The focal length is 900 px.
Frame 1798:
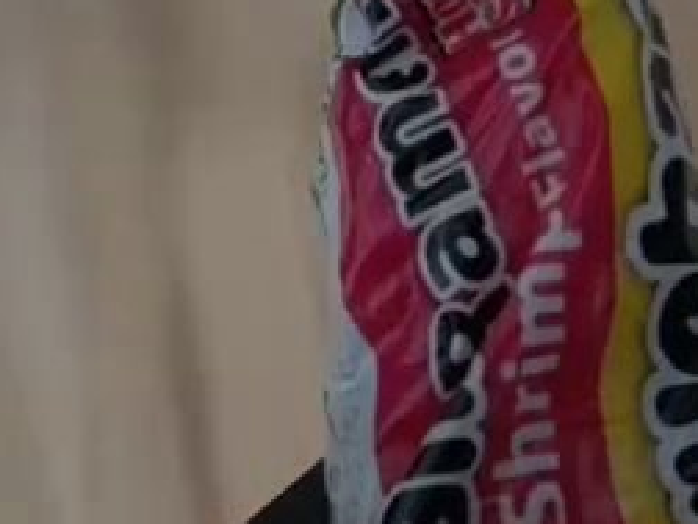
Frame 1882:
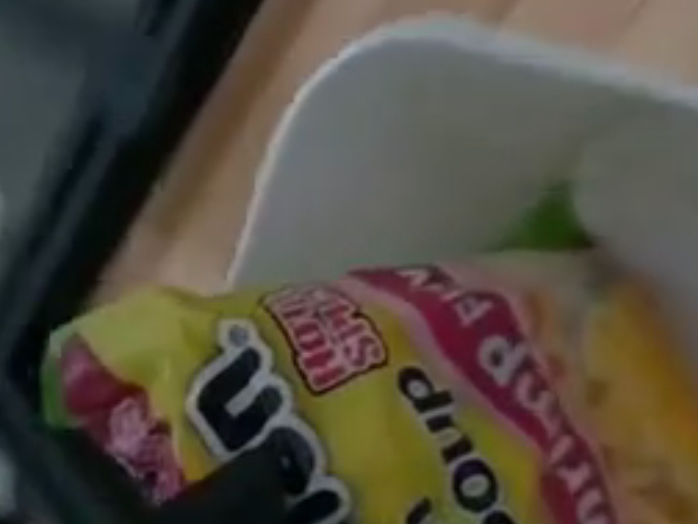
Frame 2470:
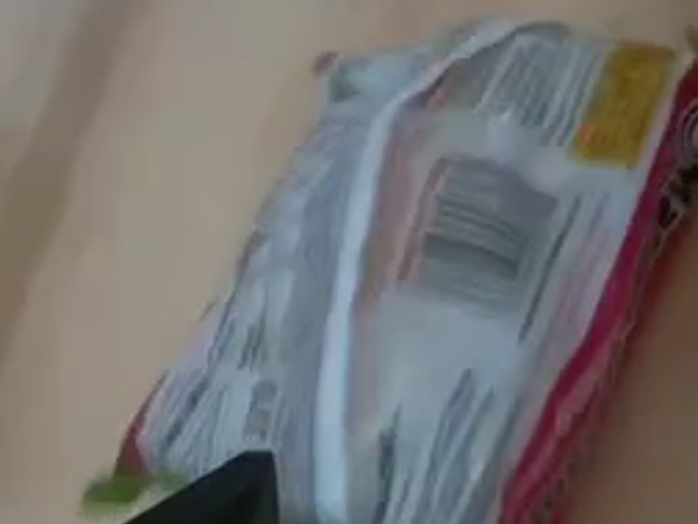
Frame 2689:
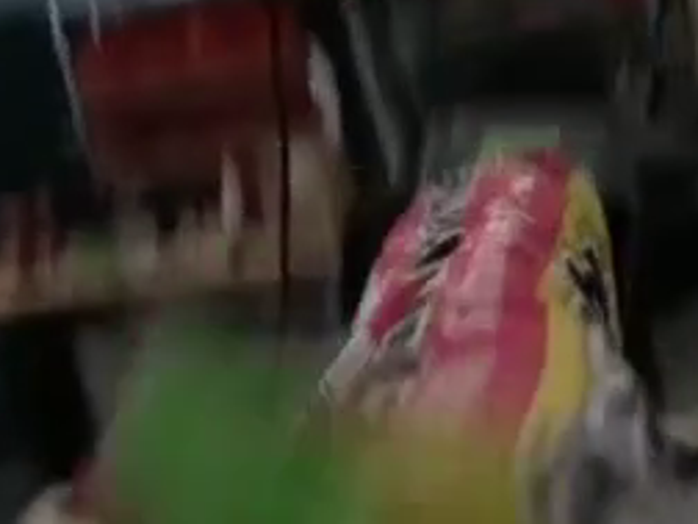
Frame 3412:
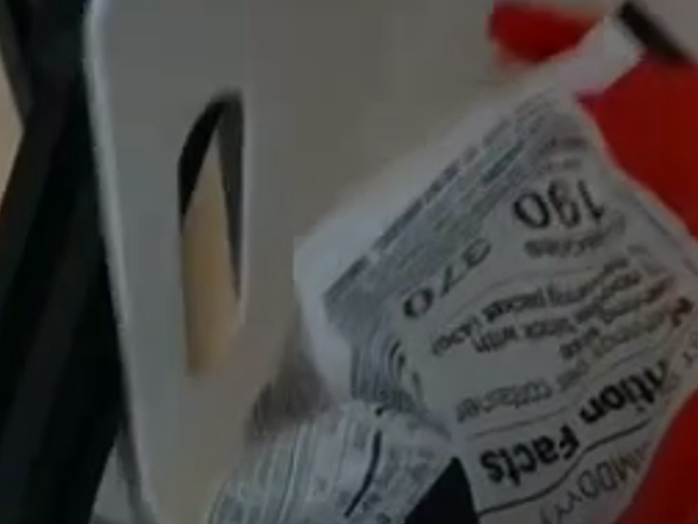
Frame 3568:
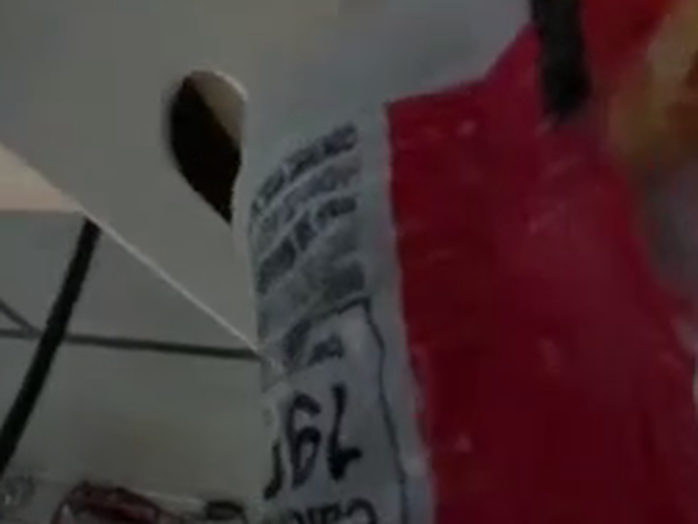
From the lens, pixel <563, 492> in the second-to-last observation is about 8.0 cm away.
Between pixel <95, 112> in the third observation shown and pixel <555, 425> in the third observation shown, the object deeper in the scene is pixel <95, 112> in the third observation shown.
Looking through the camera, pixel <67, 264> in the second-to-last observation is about 14.2 cm away.
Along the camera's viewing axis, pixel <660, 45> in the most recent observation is 7.6 cm out.
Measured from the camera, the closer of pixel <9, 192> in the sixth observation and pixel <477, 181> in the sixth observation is pixel <477, 181> in the sixth observation.
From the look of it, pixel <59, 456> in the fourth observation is 294.0 cm from the camera.
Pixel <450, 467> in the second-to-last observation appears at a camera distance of 8.7 cm.
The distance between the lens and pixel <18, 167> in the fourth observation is 369.9 cm.
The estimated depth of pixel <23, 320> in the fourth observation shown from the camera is 288.5 cm.
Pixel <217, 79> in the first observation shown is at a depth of 27.0 cm.
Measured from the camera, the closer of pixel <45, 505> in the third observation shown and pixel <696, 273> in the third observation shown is pixel <696, 273> in the third observation shown.
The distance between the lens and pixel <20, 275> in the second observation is 26.9 cm.
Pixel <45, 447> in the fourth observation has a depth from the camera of 292.8 cm.
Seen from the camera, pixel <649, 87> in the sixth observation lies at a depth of 7.4 cm.
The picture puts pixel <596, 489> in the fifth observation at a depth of 7.9 cm.
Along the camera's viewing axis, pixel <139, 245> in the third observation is 27.7 cm out.
